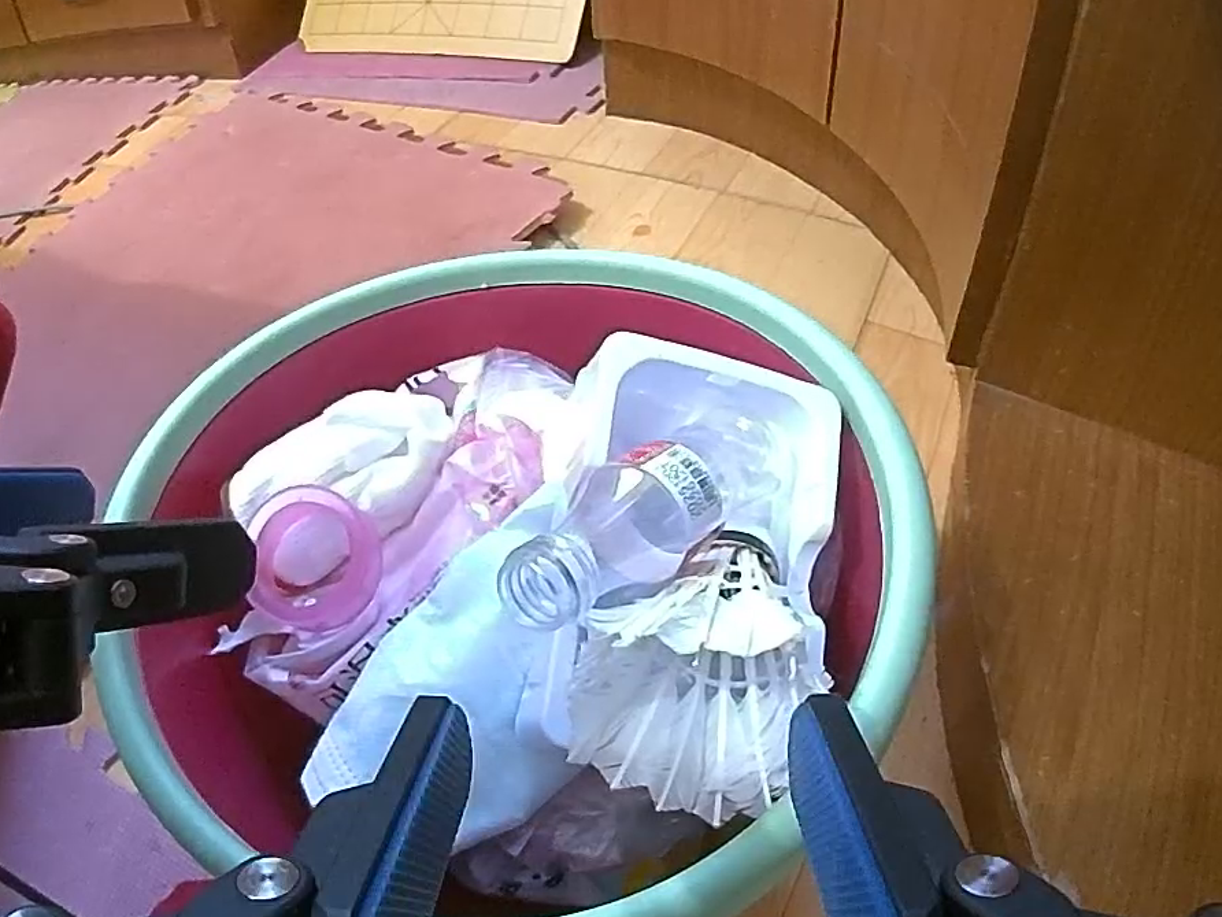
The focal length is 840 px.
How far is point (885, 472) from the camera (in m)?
0.222
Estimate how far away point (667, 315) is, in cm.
29.1
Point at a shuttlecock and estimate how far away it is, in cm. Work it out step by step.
Location: (689, 683)
Edge pixels: (588, 763), (808, 632)
Apparent size = sqrt((808 - 588)**2 + (763 - 632)**2) = 256 px
True size ~ 5.9 cm
Distance = focal length * true size / apparent size = 840 * 5.9 / 256 = 19.4 cm
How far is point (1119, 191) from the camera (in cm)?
30.5
